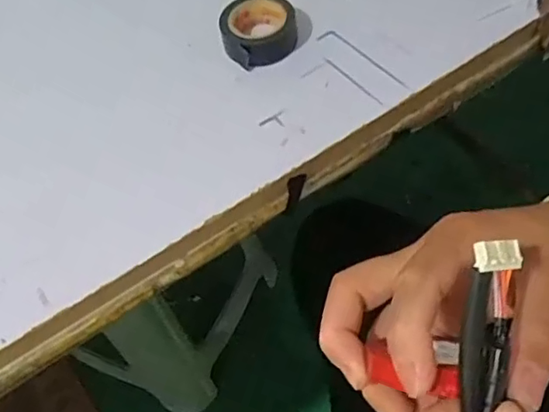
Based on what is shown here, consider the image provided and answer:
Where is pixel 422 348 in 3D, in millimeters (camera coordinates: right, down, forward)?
(53, 51, 204)

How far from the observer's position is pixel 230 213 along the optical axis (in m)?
0.32

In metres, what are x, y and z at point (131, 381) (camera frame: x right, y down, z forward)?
(-0.241, 0.297, 0.958)

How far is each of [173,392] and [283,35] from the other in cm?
76.6

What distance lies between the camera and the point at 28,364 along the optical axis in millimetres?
296

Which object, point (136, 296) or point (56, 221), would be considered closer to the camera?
point (136, 296)

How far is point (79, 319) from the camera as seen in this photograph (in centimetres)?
29.9

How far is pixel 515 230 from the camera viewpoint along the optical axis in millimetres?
248

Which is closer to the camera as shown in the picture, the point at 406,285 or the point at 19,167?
the point at 406,285

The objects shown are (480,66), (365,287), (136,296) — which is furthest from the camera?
(480,66)

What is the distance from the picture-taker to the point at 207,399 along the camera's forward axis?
3.245 feet

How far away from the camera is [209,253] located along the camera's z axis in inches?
12.80

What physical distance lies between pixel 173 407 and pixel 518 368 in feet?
2.94

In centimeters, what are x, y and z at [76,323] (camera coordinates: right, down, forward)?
(-10.4, 6.2, 30.0)

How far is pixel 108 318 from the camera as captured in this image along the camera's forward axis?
0.31m

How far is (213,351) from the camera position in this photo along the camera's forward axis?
0.92 m

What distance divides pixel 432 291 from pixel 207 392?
0.84 metres

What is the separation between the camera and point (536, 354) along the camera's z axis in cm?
21.2

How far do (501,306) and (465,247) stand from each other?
1.57 inches

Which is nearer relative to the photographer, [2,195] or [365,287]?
[365,287]

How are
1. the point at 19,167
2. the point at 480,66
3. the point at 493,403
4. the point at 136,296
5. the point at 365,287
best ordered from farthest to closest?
the point at 19,167 → the point at 480,66 → the point at 136,296 → the point at 365,287 → the point at 493,403

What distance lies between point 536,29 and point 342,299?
0.783 feet
